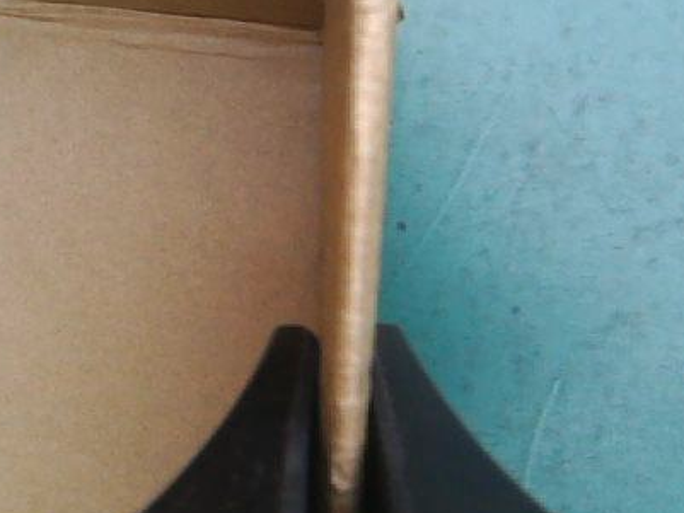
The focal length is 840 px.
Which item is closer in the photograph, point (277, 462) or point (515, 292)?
point (277, 462)

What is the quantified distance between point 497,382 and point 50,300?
0.094 metres

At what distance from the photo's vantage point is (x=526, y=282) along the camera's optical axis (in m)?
0.177

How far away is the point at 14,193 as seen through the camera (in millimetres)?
172

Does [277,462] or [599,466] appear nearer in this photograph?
[277,462]

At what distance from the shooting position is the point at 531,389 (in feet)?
0.591

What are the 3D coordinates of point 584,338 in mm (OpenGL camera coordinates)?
(50, -17, -178)

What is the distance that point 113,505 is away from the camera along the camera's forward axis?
18.2 cm

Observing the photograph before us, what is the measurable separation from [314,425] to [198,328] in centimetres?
8.4

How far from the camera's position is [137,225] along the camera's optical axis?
172 millimetres

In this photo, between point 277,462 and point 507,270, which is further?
point 507,270

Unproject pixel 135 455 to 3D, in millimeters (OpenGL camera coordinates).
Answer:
(-43, -41, -180)

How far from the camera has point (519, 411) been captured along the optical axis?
0.181m

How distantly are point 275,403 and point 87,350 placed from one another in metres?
0.091

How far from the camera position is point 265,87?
166 millimetres

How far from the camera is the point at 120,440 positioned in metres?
0.179

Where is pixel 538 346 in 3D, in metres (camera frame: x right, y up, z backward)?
(0.041, -0.018, -0.179)

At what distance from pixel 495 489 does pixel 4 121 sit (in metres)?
0.130

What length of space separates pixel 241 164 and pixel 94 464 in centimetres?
7.0

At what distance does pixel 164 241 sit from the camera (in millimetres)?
172

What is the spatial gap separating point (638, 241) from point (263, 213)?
0.252ft
